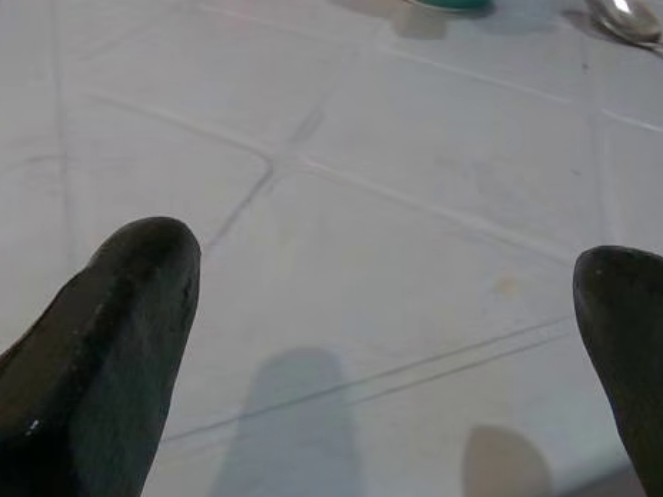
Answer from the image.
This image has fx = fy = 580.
Question: what is the distance from camera to the surface at (577,6) minus the distance to the surface at (280,153)
(Unit: millimeters) Just the number.
Answer: 162

Question: How far does the surface at (215,379) lie from the point of view of this shot? (Unit: millimeters) Just the number.
Answer: 137

Question: Give the depth of the surface at (130,233) relative to the camera. (Unit: millimeters) Just the number.
Answer: 90

Question: Which object has the greater depth, the surface at (142,307) or the surface at (263,372)?
Answer: surface at (263,372)

Question: What's the distance between the surface at (577,6) and the surface at (342,393)? (Unit: millimeters) Just the number.
Answer: 341

Question: Distance between the surface at (263,372) and the surface at (215,379) please
(Unit: millimeters) Just the number.
Answer: 11

Question: how far away is the surface at (142,307) from the surface at (130,233)
(Unit: millimeters) Just the number.
Answer: 19

